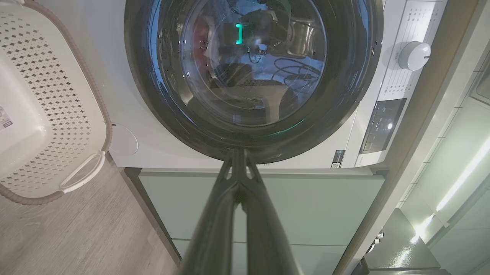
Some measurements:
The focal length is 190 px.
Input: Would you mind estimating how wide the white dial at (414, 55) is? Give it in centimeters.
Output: The white dial at (414, 55): about 5.8 cm.
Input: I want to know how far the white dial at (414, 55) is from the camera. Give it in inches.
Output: It's about 14.1 in away.
